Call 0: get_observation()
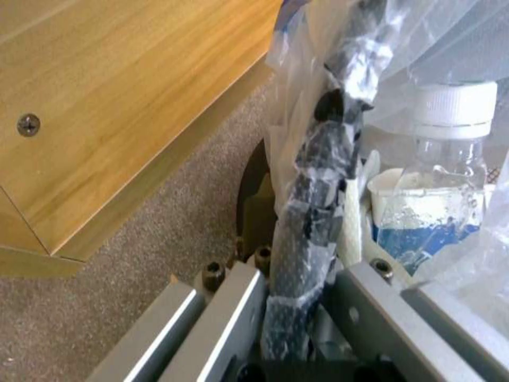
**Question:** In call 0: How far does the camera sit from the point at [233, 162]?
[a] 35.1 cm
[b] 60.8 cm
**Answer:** a

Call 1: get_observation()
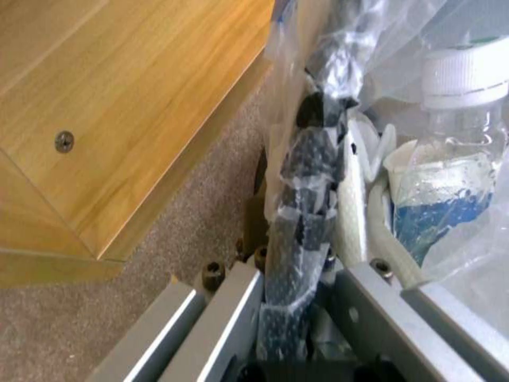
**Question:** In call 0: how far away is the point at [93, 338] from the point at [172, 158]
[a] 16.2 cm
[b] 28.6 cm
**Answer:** a

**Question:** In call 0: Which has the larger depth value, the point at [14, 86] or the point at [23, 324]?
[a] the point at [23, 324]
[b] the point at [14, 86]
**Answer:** a

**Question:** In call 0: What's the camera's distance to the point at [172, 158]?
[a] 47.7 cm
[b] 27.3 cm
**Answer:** b

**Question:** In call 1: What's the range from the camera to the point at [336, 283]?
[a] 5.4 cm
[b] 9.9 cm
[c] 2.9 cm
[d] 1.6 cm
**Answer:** b

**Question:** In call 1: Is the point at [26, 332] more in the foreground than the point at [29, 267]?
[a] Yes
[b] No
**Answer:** b

